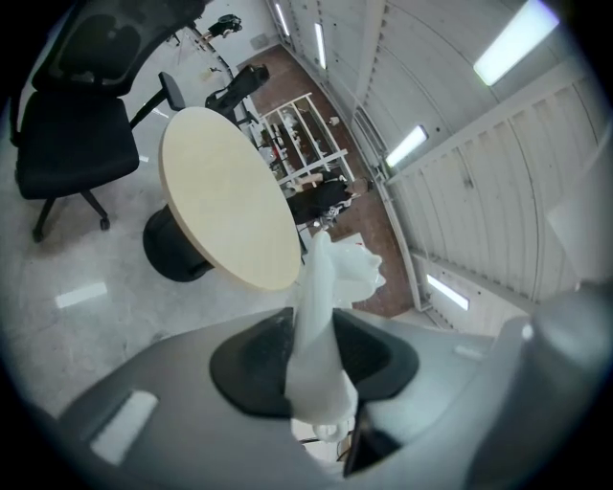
### Does the spot at (242, 287) appear closer to the camera than the dark pedestal in this picture?
No

### From this vantage point, how far off is the spot at (375, 228)? Answer in a sentence.
In camera coordinates, the spot at (375, 228) has a depth of 335.8 cm.

### how about the spot at (187, 213), is it farther than 20 cm from the camera
Yes

